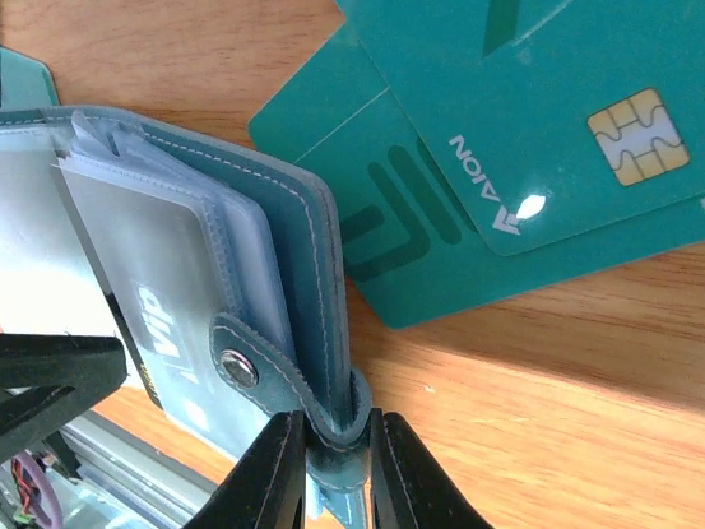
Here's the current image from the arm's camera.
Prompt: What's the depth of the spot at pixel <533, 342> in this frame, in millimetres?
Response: Depth: 93 millimetres.

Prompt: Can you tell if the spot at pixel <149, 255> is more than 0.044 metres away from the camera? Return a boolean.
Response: true

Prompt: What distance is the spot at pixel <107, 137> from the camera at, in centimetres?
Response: Roughly 10.7 centimetres.

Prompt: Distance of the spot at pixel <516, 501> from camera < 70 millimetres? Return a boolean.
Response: false

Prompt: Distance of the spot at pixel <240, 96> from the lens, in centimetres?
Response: That's 9.9 centimetres.

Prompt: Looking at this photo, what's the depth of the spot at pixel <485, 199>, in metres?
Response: The spot at pixel <485, 199> sits about 0.081 metres away.

